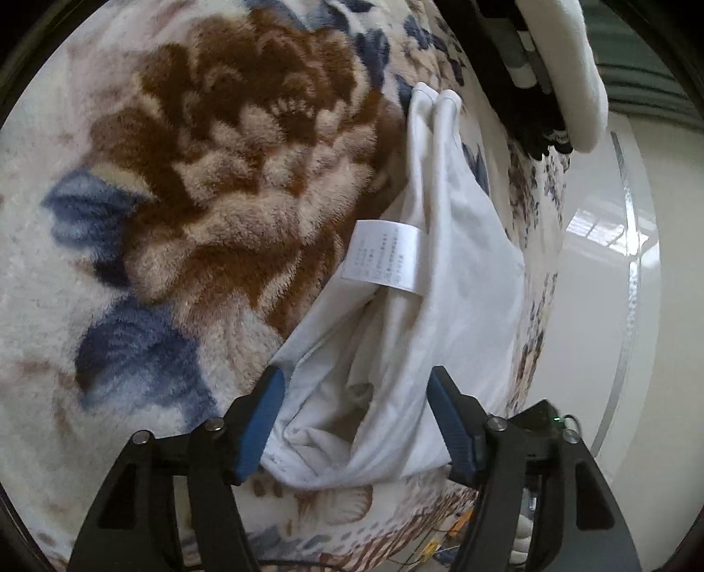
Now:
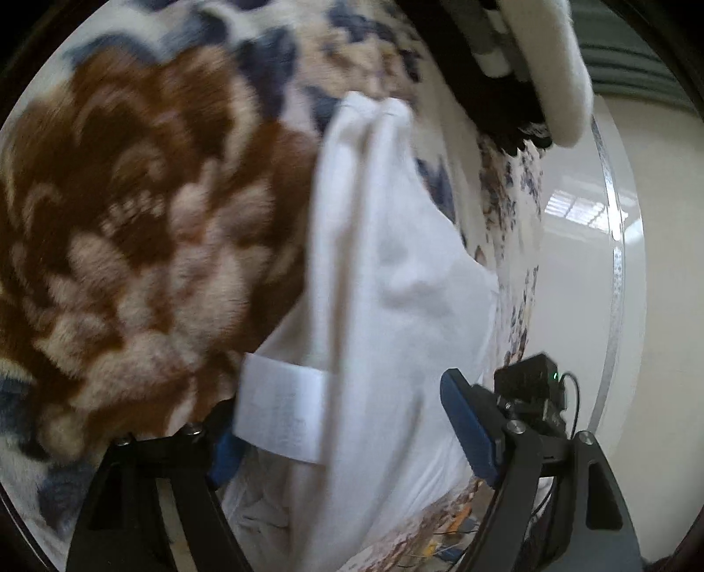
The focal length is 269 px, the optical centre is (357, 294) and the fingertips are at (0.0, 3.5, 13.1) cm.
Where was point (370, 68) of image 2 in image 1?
[431, 69]
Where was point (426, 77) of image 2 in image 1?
[468, 82]
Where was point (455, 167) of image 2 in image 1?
[488, 157]
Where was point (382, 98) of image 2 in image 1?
[440, 90]
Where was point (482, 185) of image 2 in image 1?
[510, 181]
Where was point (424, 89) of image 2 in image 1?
[467, 91]
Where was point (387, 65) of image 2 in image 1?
[442, 69]
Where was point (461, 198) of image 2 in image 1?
[494, 183]
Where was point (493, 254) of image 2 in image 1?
[518, 242]
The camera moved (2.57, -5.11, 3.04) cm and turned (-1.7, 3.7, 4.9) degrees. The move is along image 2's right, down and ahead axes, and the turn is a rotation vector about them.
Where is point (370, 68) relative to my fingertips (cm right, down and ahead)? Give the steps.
Same point in image 1: (431, 69)
Lens distortion: too large to triangulate
Depth ≈ 11.9 cm
Right of the camera ≈ 0.8 cm
Down from the camera ≈ -13.6 cm
Offset = (right, down, depth) − fingertips = (0.8, -13.6, 11.9) − (0.0, 3.5, 13.1) = (0.8, -17.1, -1.2) cm
Is that point where the fingertips would close? no
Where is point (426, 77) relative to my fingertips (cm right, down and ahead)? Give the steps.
Same point in image 1: (468, 82)
Lens distortion: too large to triangulate
Depth ≈ 16.6 cm
Right of the camera ≈ 5.8 cm
Down from the camera ≈ -18.4 cm
Offset = (right, down, depth) − fingertips = (5.8, -18.4, 16.6) − (0.0, 3.5, 13.1) = (5.8, -21.9, 3.5) cm
Is that point where the fingertips would close? no
